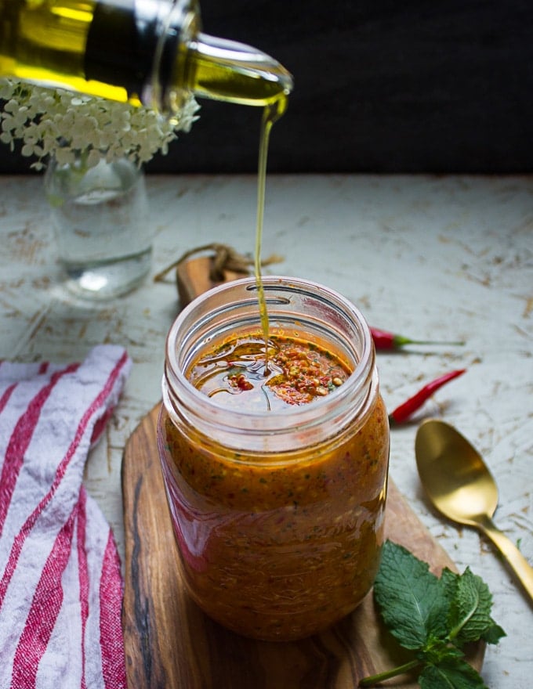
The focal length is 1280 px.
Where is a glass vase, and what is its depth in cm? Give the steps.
Position in the image: (99, 225)
Edge pixels: (82, 155), (114, 296)
Apparent size = sqrt((114 - 82)^2 + (296 - 155)^2) = 145 px
Actual size ≈ 7.5 cm
Distance = focal length * actual size / apparent size = 1280 * 7.5 / 145 = 66.2 cm
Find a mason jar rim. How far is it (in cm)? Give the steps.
Position in the image: (272, 420)
Edge pixels: (165, 360), (374, 365)
Apparent size = sqrt((374 - 165)^2 + (365 - 360)^2) = 209 px
Actual size ≈ 7.3 cm
Distance = focal length * actual size / apparent size = 1280 * 7.3 / 209 = 44.7 cm
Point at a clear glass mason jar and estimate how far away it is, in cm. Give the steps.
Position in the image: (277, 468)
Edge pixels: (267, 277), (283, 637)
Apparent size = sqrt((283 - 267)^2 + (637 - 277)^2) = 360 px
Actual size ≈ 12.8 cm
Distance = focal length * actual size / apparent size = 1280 * 12.8 / 360 = 45.5 cm
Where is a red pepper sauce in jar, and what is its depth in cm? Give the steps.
Position in the image: (277, 499)
Edge pixels: (272, 332), (284, 640)
Apparent size = sqrt((284 - 272)^2 + (640 - 332)^2) = 308 px
Actual size ≈ 11.1 cm
Distance = focal length * actual size / apparent size = 1280 * 11.1 / 308 = 46.1 cm
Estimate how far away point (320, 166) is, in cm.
79.6
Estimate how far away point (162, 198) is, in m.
0.772
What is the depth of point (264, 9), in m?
0.726
